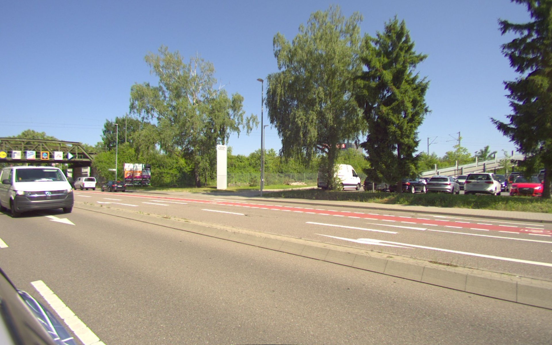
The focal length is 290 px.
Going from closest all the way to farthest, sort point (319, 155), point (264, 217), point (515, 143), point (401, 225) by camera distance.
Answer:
point (401, 225) → point (264, 217) → point (515, 143) → point (319, 155)

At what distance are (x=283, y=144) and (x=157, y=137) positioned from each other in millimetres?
15749

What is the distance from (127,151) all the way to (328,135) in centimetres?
4643

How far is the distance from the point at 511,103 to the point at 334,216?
13346mm

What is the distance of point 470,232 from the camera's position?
8207mm

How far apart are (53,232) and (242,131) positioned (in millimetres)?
32710

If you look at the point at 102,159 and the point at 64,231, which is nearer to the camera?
the point at 64,231

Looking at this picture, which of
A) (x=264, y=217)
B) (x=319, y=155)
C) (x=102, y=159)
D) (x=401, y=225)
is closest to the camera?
(x=401, y=225)

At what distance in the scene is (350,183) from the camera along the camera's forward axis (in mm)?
28323

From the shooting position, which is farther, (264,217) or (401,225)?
(264,217)

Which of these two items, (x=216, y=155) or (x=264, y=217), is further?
(x=216, y=155)

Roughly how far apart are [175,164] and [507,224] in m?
52.6

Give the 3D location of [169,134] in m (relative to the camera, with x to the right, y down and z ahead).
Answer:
(-12.05, -4.28, 33.74)

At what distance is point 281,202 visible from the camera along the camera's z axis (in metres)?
20.7

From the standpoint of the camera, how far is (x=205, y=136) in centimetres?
3816

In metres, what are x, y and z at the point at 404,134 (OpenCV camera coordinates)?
(8.21, -2.20, 17.74)

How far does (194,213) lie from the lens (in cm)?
1215

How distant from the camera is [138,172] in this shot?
152 ft

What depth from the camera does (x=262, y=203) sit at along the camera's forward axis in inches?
806

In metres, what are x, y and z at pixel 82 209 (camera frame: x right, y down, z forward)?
(-8.66, 1.67, 13.10)

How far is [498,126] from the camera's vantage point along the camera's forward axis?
55.3 ft

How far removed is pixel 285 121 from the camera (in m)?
23.2

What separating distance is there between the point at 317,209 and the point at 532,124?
1160cm
